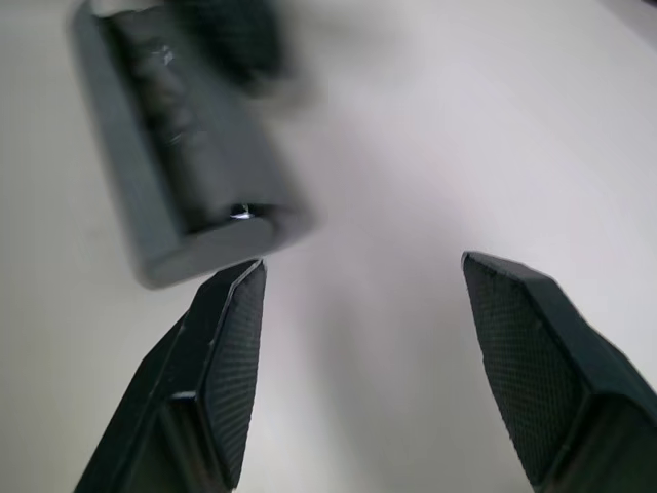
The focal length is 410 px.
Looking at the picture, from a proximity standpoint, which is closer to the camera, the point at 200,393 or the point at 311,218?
the point at 200,393

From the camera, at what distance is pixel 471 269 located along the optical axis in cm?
9.7

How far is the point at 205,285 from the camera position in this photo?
7.7cm

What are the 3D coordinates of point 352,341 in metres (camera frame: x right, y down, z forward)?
(0.011, 0.035, 0.148)

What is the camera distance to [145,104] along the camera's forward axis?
0.603 feet

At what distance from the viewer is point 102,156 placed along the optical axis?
0.194m

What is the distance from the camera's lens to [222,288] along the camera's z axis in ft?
0.246

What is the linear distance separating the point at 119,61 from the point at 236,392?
18.6 centimetres

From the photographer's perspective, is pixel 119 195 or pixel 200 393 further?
pixel 119 195

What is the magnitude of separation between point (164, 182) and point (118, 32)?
0.305 feet

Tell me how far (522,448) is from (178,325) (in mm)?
64

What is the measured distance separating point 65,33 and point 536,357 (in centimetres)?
28.3

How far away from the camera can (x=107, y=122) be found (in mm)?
184

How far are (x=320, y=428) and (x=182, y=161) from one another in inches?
4.67

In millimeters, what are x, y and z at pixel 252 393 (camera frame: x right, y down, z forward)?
(-14, 30, 81)

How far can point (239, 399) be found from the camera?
0.073m

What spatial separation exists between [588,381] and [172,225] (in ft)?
0.465

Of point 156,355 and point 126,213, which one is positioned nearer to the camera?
point 156,355

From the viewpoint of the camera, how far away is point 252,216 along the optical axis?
16.3cm

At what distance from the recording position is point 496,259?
0.304 feet

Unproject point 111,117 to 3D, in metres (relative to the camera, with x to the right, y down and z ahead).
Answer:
(-0.097, -0.059, 0.184)
